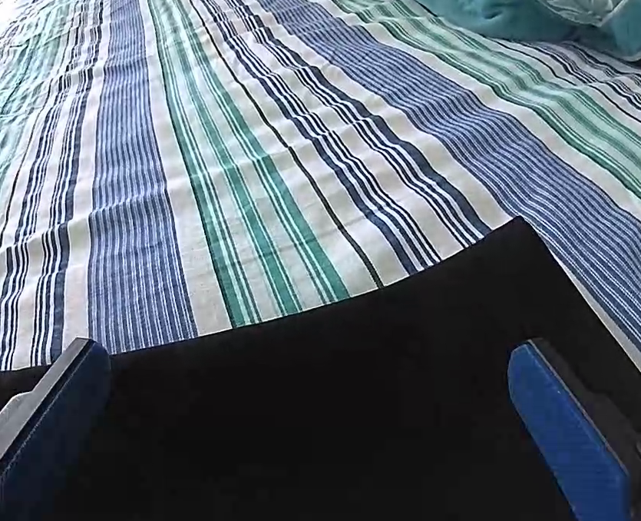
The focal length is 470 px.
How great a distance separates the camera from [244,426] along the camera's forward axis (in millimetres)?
151

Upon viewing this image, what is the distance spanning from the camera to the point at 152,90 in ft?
1.294

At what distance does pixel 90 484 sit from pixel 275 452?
0.230ft

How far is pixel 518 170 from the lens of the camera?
9.09 inches

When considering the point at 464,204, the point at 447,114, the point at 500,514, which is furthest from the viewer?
the point at 447,114

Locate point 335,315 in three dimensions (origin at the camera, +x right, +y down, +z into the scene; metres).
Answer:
(0.006, 0.020, 0.171)

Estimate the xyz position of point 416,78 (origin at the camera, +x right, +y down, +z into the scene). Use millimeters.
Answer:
(70, -129, 317)

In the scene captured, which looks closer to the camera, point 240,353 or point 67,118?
point 240,353

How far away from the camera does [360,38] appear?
38.4 cm

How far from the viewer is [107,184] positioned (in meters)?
0.295

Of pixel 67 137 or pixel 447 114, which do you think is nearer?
pixel 447 114

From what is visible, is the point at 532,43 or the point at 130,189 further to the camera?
the point at 532,43

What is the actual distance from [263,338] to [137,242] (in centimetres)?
11.2

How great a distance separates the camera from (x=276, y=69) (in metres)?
0.369

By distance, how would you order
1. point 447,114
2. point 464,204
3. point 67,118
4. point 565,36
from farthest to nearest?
point 67,118, point 565,36, point 447,114, point 464,204

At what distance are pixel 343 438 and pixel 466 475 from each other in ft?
0.133

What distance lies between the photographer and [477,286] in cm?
16.6

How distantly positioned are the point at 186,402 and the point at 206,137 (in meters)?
0.209

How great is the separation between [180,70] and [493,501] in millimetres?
430

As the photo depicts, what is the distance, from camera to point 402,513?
0.409 ft

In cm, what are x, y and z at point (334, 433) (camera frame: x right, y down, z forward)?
(0.5, 5.6, 14.5)

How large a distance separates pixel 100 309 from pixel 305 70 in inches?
9.61

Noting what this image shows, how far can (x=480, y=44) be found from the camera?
0.343 meters
